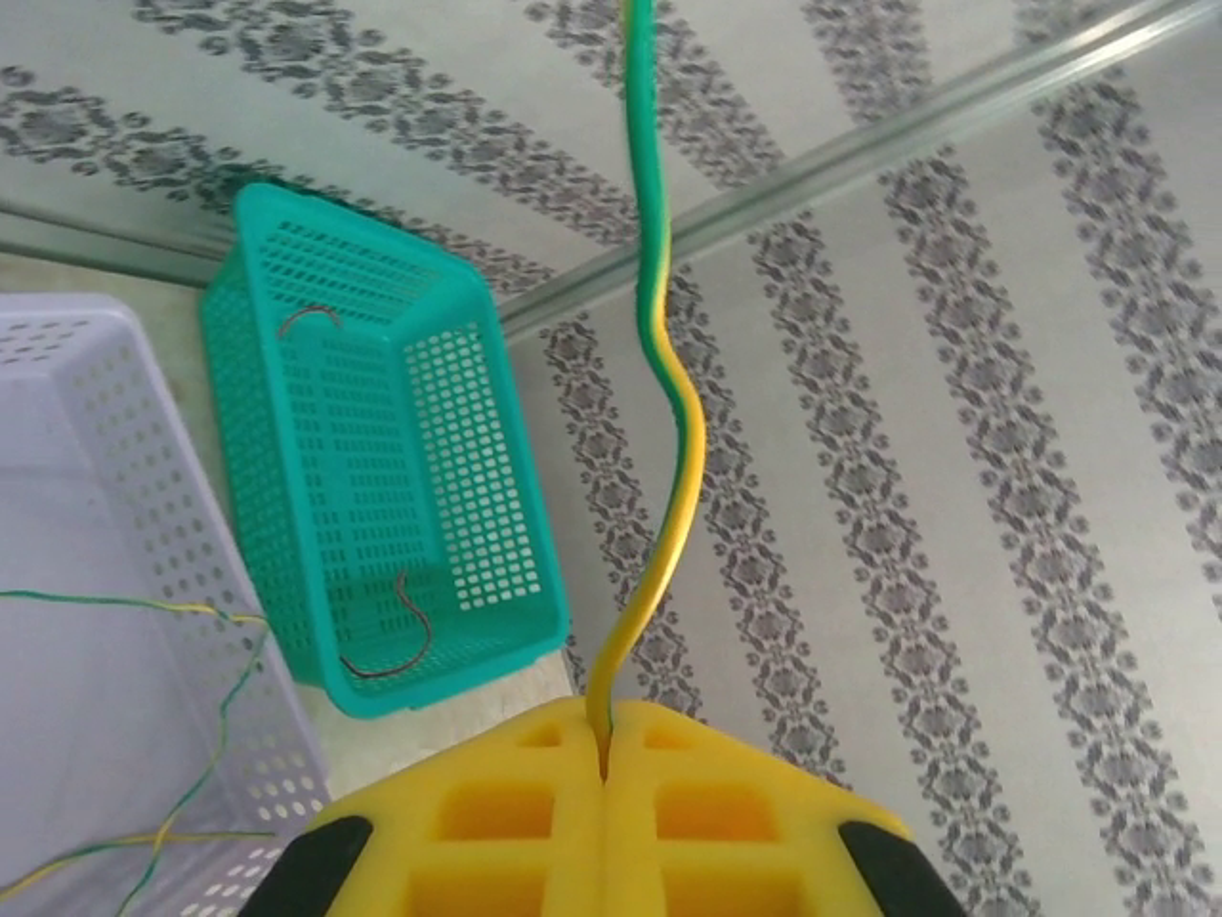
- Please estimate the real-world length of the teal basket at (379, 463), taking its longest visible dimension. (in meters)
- 0.354 m.
